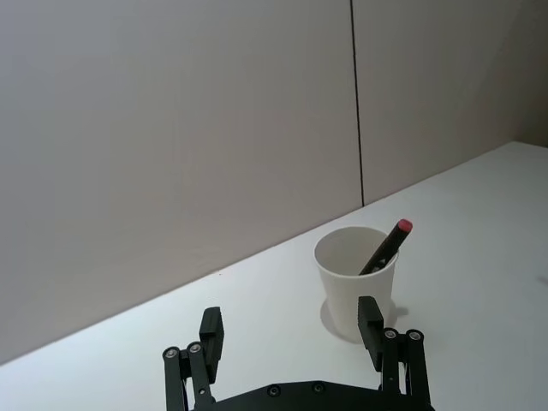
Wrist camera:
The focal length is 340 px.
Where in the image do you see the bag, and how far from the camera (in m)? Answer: I'd need a view that shows the bag, and this one doesn't.
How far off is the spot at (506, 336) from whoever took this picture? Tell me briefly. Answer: 0.375 metres or so.
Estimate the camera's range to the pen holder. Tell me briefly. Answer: Approximately 0.338 metres.
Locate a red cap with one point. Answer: (405, 226)
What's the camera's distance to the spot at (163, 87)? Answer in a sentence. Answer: I'd say 0.410 metres.
